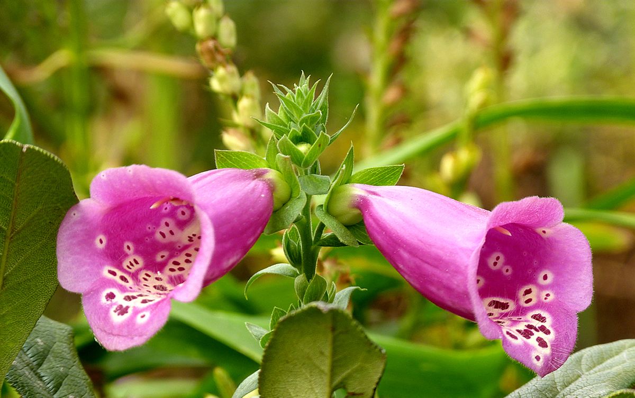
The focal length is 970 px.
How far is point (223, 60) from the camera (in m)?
0.235
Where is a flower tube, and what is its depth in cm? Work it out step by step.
Location: (483, 262)
Opposite edges: (337, 188), (581, 309)
Span in the image = √((581 − 337)² + (309 − 188)²) = 272 px
Real span ≈ 4.8 cm
Depth = focal length × real span / span in the image = 970 × 4.8 / 272 = 17.1 cm
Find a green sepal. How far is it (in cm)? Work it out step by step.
Location: (342, 173)
Opposite edges: (324, 207), (352, 146)
Span in the image = √((352 − 324)² + (207 − 146)²) = 67 px
Real span ≈ 1.2 cm
Depth = focal length × real span / span in the image = 970 × 1.2 / 67 = 17.4 cm
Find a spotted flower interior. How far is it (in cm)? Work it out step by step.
Location: (526, 295)
Opposite edges: (504, 225), (549, 368)
Span in the image = √((549 − 504)² + (368 − 225)²) = 150 px
Real span ≈ 2.7 cm
Depth = focal length × real span / span in the image = 970 × 2.7 / 150 = 17.5 cm
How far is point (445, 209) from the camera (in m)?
0.176
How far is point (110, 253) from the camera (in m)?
0.173
